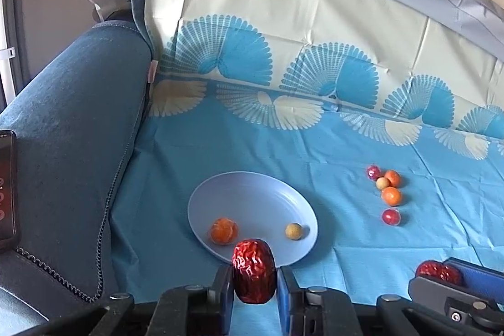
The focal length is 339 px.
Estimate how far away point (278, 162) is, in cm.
66.7
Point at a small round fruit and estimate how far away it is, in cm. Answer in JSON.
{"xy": [294, 231], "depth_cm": 51.2}
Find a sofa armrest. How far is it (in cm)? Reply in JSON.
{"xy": [75, 142], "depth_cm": 37.7}
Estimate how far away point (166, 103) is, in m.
0.759
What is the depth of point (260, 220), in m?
0.534
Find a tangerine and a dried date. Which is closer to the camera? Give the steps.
Tangerine: at (224, 231), depth ≈ 46.9 cm
Dried date: at (252, 270), depth ≈ 13.8 cm
Comparison: 13.8 < 46.9
Closer: dried date
